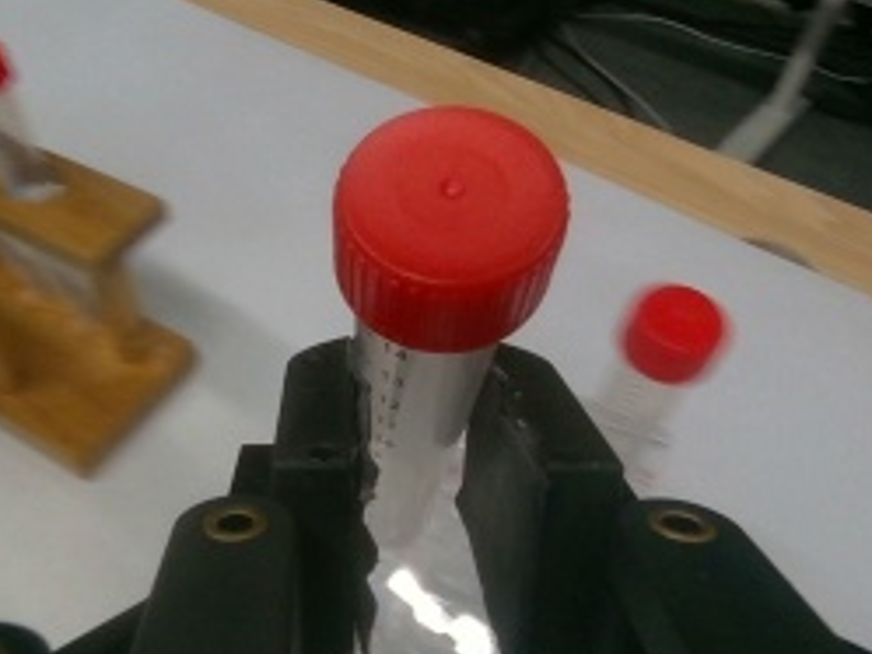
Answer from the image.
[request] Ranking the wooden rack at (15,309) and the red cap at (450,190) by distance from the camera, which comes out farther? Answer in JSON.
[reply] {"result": "wooden rack"}
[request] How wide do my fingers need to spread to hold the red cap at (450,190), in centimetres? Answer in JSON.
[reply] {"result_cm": 1.6}
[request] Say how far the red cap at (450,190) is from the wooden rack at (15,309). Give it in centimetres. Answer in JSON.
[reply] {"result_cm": 29.9}
